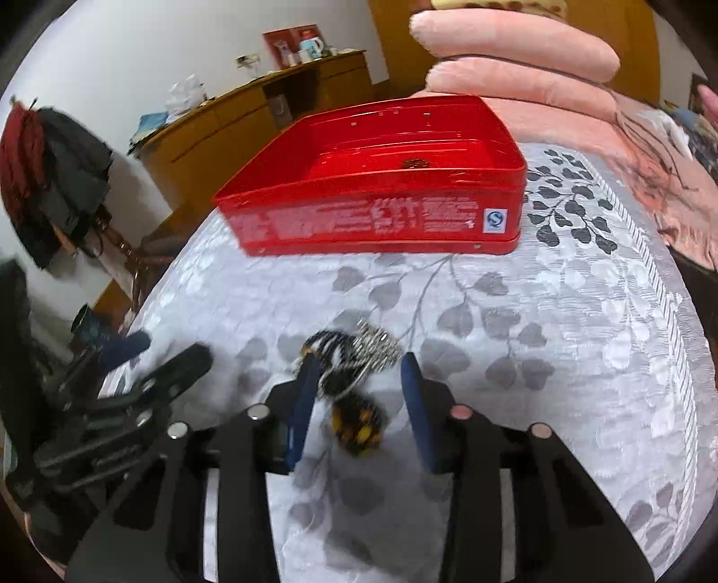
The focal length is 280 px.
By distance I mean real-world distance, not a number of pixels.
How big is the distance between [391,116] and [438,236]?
23.4cm

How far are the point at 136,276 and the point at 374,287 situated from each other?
1580mm

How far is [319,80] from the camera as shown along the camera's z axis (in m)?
1.66

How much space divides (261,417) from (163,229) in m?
1.95

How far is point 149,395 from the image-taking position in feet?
0.30

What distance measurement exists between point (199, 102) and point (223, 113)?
19.2 cm

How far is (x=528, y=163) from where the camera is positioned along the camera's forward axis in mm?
249

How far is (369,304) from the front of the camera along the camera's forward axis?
0.596 ft

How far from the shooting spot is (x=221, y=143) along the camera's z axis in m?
1.26

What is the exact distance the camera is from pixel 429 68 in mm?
2566

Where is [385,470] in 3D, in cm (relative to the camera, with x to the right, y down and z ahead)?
(1.2, 8.6, 11.5)

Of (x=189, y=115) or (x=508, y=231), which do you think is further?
(x=189, y=115)

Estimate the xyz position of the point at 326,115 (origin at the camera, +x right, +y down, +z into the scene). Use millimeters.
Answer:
(-47, -249, 323)

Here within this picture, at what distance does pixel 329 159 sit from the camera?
1.174 feet

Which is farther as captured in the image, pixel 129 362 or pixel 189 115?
pixel 189 115

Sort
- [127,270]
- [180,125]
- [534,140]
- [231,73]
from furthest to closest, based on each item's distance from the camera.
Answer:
[231,73], [127,270], [180,125], [534,140]

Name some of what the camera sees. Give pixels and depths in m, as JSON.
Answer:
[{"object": "grey leaf-patterned bedspread", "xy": [561, 323], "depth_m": 0.135}, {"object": "open red tin", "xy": [382, 197], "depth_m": 0.169}]

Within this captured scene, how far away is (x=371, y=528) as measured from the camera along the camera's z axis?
0.10 meters
